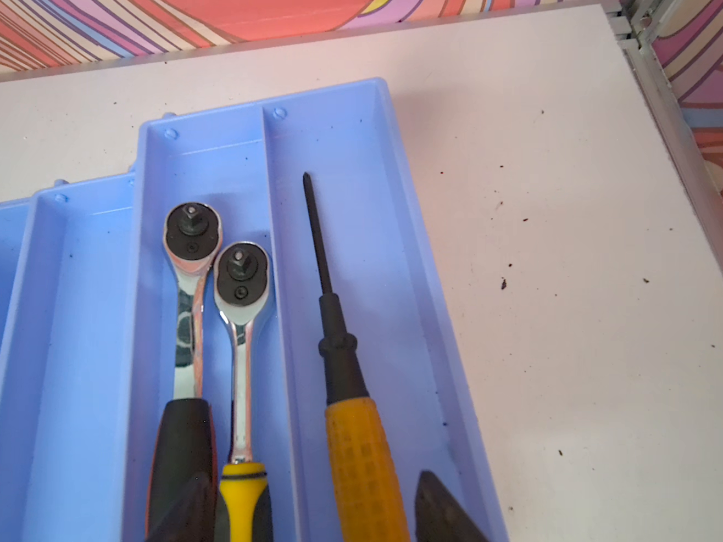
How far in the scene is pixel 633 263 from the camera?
0.290 m

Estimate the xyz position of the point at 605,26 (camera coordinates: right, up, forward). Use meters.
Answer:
(0.218, 0.210, 0.384)

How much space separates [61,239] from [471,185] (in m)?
0.297

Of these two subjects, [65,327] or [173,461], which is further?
[65,327]

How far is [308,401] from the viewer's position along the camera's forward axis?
14.4cm

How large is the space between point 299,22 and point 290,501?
0.433 metres

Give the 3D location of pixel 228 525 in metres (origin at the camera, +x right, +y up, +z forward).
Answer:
(-0.044, -0.078, 0.113)

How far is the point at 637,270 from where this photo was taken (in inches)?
11.36

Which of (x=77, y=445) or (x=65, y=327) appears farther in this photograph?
(x=65, y=327)

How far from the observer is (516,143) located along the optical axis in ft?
1.092

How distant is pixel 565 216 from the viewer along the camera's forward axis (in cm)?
30.5

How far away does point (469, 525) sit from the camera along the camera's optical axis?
0.249 feet

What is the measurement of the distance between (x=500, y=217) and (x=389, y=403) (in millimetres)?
203

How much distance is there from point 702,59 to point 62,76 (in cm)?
63.4

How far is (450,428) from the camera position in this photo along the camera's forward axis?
139 mm

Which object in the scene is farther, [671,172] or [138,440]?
[671,172]

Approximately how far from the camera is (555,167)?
32.3 cm

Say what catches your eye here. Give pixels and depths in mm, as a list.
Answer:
- orange-handled screwdriver [365,497]: 112 mm
